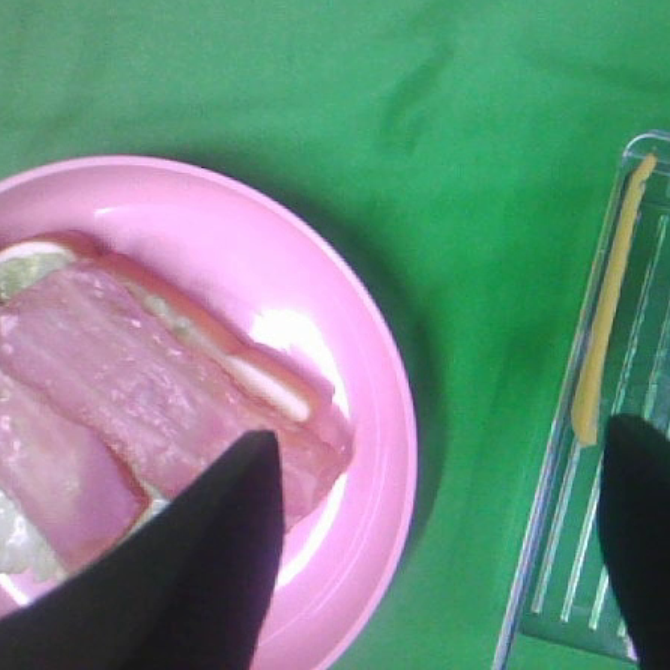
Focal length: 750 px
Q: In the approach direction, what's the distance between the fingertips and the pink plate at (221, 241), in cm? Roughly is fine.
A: 18 cm
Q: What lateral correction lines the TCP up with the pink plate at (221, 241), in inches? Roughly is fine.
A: Left: 3 in
